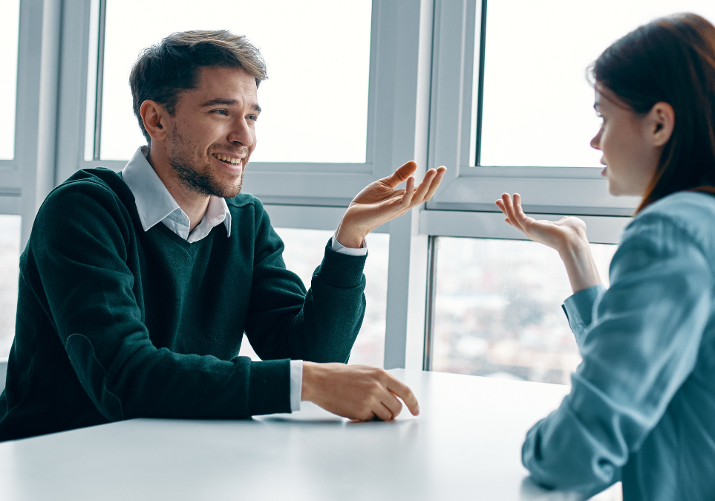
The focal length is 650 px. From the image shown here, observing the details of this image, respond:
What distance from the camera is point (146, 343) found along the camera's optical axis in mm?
1033

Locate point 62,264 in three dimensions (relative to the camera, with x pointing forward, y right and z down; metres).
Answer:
(1.08, -0.49, 0.02)

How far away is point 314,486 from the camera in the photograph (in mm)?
691

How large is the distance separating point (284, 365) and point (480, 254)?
0.90 meters

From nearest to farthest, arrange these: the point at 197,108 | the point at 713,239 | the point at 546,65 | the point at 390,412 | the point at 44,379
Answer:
the point at 713,239 → the point at 390,412 → the point at 44,379 → the point at 197,108 → the point at 546,65

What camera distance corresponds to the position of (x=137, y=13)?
2241mm

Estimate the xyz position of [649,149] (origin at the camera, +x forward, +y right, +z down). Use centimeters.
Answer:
(78, 35, -12)

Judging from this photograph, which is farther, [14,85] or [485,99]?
[14,85]

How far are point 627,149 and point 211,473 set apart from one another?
62cm

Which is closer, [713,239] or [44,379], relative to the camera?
[713,239]

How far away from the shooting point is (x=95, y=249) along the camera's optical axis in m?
1.11

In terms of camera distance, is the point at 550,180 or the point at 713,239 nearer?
the point at 713,239

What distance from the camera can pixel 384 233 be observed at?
5.93ft

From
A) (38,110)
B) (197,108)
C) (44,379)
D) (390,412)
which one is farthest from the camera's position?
(38,110)

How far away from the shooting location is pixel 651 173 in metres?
0.79

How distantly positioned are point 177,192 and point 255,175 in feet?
1.71

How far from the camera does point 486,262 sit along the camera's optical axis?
177cm

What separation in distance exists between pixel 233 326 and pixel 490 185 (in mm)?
749

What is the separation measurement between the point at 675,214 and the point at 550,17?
1198mm

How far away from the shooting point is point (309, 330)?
1.37 m

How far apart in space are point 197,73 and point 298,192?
0.56 m

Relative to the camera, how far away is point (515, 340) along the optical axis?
174 centimetres

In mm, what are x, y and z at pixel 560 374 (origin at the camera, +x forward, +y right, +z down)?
(1693, 525, 320)
